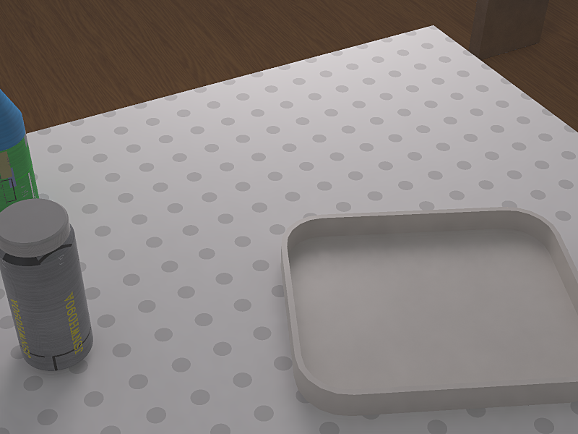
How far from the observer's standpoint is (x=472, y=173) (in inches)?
39.63

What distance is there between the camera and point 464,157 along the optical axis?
1.030 meters

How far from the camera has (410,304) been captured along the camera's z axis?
84.5 cm

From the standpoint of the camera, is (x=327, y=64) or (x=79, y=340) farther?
(x=327, y=64)

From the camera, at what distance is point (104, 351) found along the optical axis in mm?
798

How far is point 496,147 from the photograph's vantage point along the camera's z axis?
1047 mm

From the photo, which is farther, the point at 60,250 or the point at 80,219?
the point at 80,219

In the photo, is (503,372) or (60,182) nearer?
(503,372)

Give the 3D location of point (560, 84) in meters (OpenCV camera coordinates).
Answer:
(0.716, -0.350, 2.375)

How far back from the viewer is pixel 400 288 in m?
0.861

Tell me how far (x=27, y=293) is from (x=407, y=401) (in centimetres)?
32.1

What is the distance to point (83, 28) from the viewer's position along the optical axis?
254.8 centimetres

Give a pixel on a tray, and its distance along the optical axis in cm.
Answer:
[430, 310], 84.0 cm

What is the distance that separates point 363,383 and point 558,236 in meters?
0.261

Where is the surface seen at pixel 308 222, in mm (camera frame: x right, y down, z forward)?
(20, 5, 899)

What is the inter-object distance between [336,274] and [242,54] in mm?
1668

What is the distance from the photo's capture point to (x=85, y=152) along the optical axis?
3.350 ft

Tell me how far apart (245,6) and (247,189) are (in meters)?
1.798
